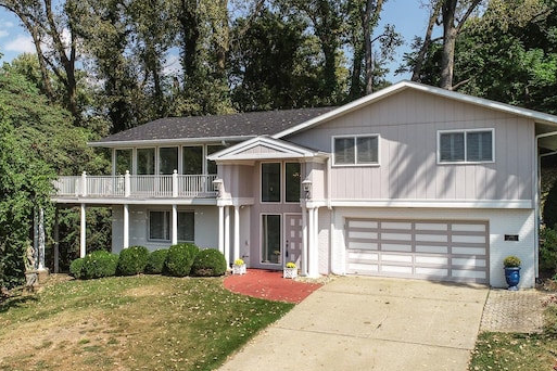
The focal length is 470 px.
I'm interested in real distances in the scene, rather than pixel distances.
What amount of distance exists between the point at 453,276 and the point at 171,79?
1102 inches

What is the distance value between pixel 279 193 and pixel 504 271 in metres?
7.99

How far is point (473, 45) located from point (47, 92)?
99.0 feet

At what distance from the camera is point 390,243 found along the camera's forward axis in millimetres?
16168

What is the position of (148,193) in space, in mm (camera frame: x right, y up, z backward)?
(-5438, -337, -19603)

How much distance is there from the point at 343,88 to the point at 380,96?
22.1m

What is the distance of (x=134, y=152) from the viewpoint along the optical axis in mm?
21289

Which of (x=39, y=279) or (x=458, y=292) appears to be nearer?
(x=458, y=292)

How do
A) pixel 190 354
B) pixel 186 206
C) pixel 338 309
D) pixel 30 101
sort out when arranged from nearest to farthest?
pixel 190 354 → pixel 338 309 → pixel 186 206 → pixel 30 101

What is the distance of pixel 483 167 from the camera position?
14.4 meters

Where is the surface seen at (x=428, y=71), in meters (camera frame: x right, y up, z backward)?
(11.06, 8.46, -34.74)

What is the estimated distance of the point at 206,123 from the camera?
2208 centimetres

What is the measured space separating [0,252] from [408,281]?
505 inches

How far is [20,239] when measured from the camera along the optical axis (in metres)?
14.2

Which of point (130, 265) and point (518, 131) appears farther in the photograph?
point (130, 265)

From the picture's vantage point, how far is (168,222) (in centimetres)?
2066

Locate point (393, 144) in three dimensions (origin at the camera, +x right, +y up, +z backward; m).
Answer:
(3.84, 1.36, -15.71)

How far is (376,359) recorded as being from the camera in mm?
9185

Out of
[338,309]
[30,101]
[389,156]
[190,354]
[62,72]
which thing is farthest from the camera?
[62,72]

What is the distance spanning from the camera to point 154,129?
2200cm

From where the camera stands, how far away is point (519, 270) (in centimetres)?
1399

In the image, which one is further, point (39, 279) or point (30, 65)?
point (30, 65)

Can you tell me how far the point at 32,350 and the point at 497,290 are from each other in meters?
12.5
